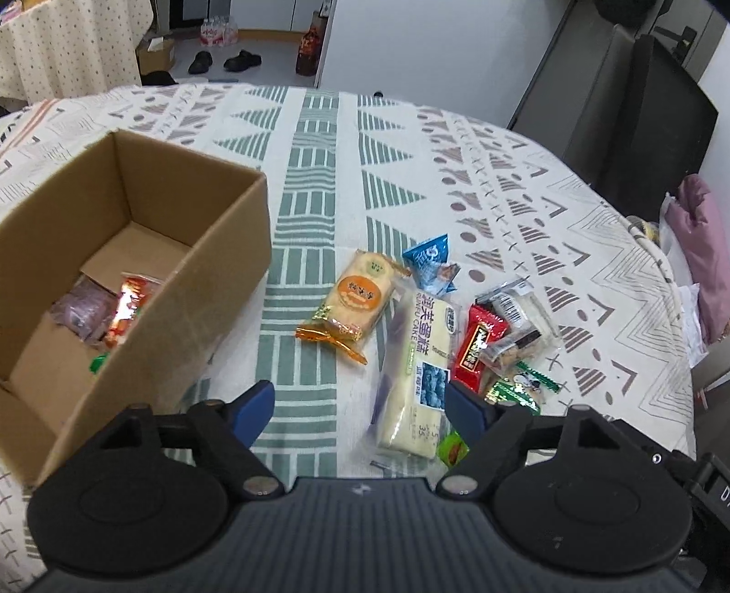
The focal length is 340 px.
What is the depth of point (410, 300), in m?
0.238
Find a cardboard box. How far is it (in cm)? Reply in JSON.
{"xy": [140, 205], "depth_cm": 23.4}
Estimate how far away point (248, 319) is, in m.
0.237
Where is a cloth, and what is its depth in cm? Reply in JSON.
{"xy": [383, 175], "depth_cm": 36.9}
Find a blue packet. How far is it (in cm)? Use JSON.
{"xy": [427, 260], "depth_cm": 27.7}
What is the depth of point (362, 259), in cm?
26.0
